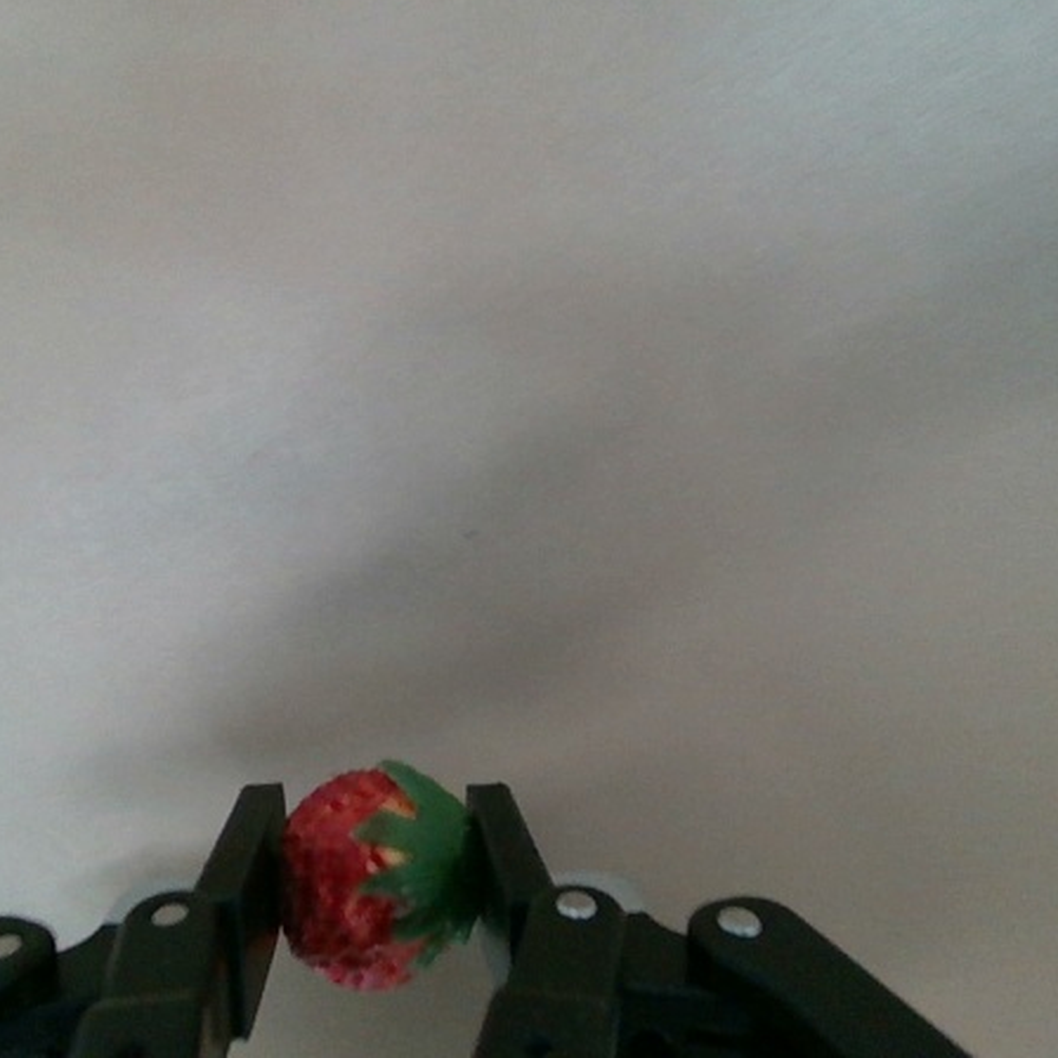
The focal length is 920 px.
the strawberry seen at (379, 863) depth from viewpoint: 13.1 centimeters
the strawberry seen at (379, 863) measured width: 2.9 centimeters
